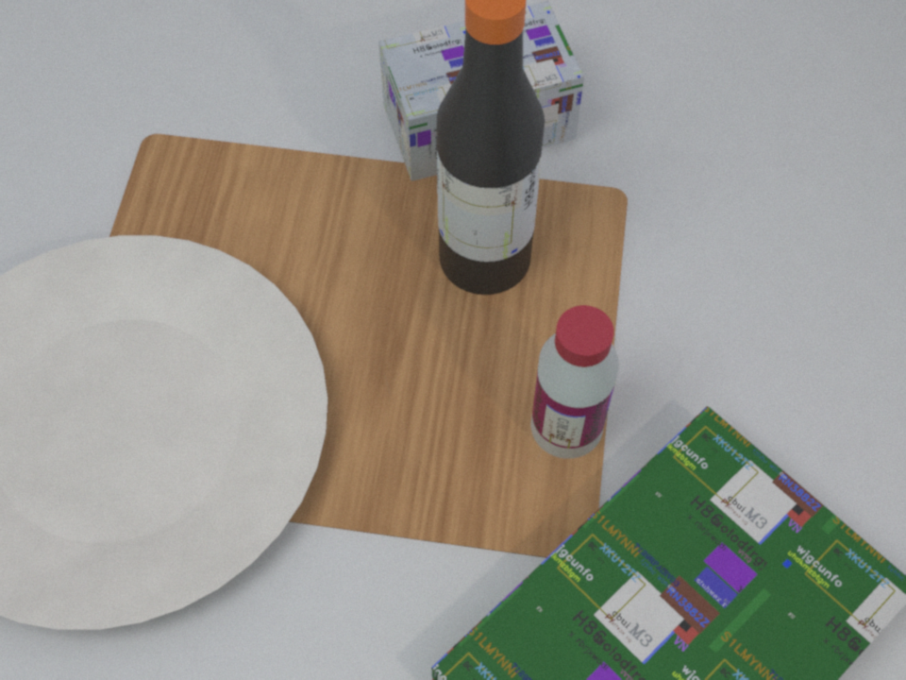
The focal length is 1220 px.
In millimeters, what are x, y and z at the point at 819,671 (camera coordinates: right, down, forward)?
(191, 172, 636)

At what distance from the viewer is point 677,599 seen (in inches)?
25.76

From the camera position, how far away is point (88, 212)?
815 millimetres

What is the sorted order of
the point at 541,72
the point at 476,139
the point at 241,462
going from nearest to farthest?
the point at 476,139, the point at 241,462, the point at 541,72

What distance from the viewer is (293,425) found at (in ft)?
2.369

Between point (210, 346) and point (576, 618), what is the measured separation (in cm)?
28.1

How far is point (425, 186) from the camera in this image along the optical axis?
0.823 m

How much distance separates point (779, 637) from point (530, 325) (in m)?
0.242

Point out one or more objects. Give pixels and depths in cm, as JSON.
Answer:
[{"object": "bottle", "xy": [489, 154], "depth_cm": 65.7}]

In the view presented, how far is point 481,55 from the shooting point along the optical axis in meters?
0.611

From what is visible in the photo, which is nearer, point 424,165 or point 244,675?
point 244,675

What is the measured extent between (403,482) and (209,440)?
0.390 ft

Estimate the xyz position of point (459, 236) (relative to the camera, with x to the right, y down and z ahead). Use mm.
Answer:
(4, -62, 732)

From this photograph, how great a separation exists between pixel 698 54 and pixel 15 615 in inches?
23.14

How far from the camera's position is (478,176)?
672 mm

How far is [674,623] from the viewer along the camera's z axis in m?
0.648

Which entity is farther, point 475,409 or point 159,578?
point 475,409

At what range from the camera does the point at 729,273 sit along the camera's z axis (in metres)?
0.791
